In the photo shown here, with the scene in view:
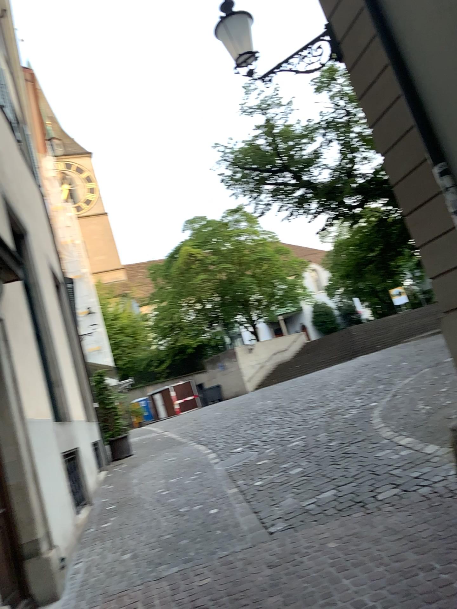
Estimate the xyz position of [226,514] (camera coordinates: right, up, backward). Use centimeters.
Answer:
(-3, -205, -493)

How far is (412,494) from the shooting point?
4.25m

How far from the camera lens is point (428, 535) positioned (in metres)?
3.44

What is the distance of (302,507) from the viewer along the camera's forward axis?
4.67 m

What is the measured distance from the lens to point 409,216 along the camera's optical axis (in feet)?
15.4

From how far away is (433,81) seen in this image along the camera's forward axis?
12.6 ft

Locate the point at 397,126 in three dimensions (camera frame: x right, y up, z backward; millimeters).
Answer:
(1486, 1562, -4484)

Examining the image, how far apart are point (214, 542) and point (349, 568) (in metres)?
1.48

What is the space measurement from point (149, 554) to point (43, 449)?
4.48 feet

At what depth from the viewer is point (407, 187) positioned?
4.59 m

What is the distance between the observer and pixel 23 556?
4.20 metres

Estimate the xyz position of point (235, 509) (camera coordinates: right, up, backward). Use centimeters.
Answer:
(6, -203, -498)

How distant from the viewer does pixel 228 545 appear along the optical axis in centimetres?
426

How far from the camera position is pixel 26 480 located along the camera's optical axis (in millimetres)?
4402
